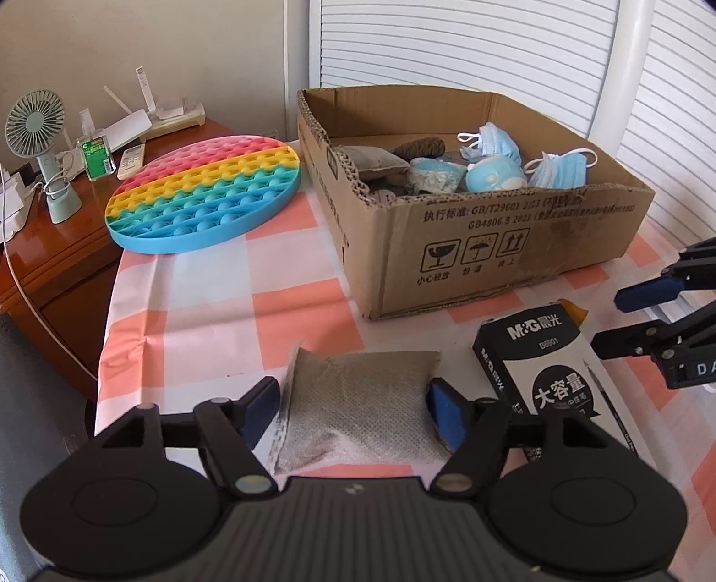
Check which of pixel (350, 426) and pixel (225, 436) is farther from the camera.
=> pixel (350, 426)
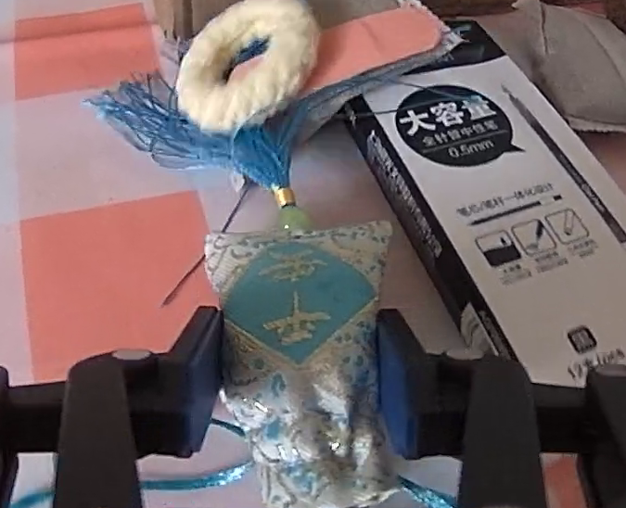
Check which of pixel (362, 476) and pixel (351, 92) is farther from the camera.
=> pixel (351, 92)
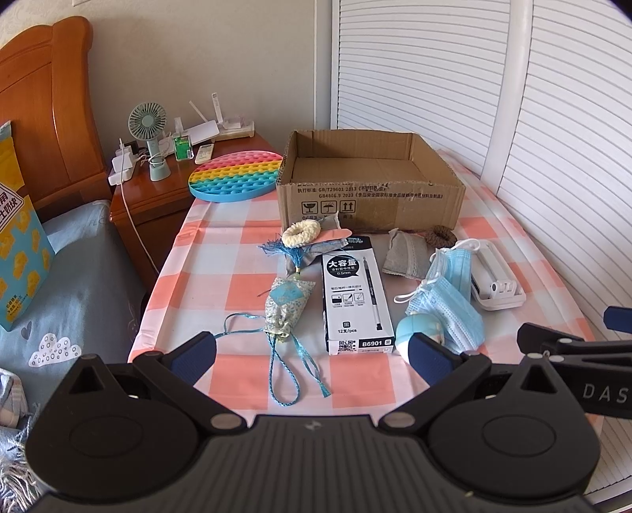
Check which of pixel (281, 221) and pixel (357, 277) is farther from the camera.
=> pixel (281, 221)
